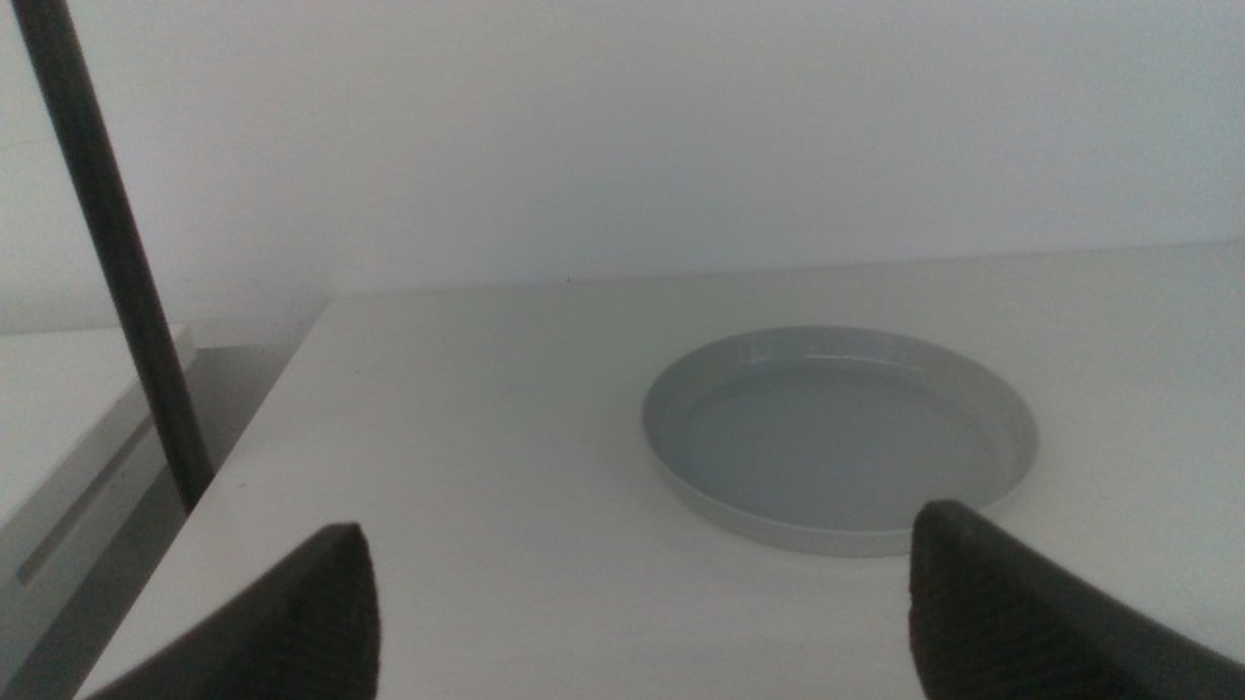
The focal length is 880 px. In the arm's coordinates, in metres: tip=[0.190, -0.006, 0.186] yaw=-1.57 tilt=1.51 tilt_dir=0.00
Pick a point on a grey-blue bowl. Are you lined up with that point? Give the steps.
Grey-blue bowl: at (835, 432)
Spot straight below the gripper: below the picture
Error right in the picture ≈ 0.099 m
Error up in the picture ≈ 0.291 m
Picture right, in the arm's axes = (cos(yaw), sin(yaw)) = (cos(-1.57), sin(-1.57)) = (0.001, -1.000)
Picture up, in the arm's axes = (-sin(yaw), cos(yaw)) = (1.000, 0.001)
Move = error right × picture right + error up × picture up = 0.099 × (0.001, -1.000) + 0.291 × (1.000, 0.001) = (0.291, -0.099) m
New position = tip + move = (0.190, -0.006) + (0.291, -0.099) = (0.481, -0.105) m
Length of the move = √(0.291² + (-0.099)²) = 0.307 m
Lined up (within 0.02 m)? 0.307 ≥ 0.02, so no
